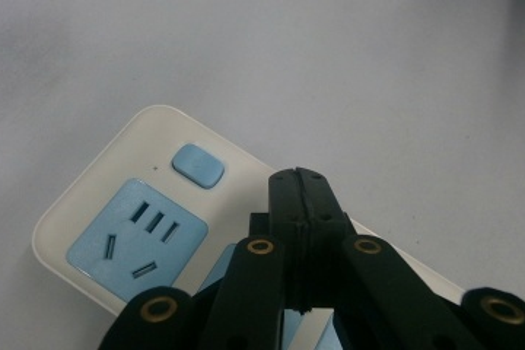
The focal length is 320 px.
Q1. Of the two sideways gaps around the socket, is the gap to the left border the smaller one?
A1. yes

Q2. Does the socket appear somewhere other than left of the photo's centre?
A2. no

